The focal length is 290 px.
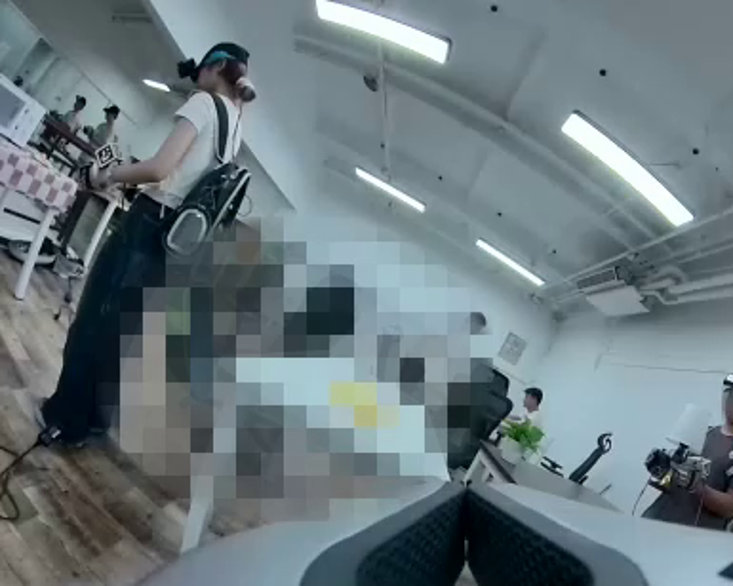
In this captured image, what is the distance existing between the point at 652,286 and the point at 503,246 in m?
2.403

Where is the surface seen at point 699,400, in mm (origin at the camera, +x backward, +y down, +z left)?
(-1307, 881, -2893)

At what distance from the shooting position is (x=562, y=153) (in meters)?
2.506

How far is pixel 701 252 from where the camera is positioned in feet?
5.209

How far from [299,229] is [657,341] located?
19.417 feet

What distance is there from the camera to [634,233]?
2.385 meters

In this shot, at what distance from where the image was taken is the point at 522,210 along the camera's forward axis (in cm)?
363.1

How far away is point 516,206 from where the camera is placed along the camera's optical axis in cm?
366.3

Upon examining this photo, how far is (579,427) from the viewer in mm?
2683

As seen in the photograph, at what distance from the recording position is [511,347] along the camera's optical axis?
4761mm

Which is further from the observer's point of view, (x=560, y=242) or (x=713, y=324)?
(x=560, y=242)

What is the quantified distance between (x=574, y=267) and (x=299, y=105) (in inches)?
196.74

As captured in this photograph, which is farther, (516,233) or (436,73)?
(516,233)

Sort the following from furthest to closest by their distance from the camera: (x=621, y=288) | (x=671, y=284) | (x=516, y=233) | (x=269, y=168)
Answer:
(x=269, y=168) → (x=516, y=233) → (x=621, y=288) → (x=671, y=284)

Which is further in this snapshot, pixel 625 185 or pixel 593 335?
pixel 593 335

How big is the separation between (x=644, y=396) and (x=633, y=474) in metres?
0.910

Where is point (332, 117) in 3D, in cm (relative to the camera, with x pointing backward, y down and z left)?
(-456.0, -282.2, 67.2)

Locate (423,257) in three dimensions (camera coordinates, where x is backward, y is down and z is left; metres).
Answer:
(-5.296, -0.668, -1.025)

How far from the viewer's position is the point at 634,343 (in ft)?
8.313

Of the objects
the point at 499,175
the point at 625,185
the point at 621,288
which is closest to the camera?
the point at 625,185

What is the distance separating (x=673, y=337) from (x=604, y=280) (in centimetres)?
110.2

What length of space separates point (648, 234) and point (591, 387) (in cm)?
216.0

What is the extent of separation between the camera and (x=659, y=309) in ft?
7.828
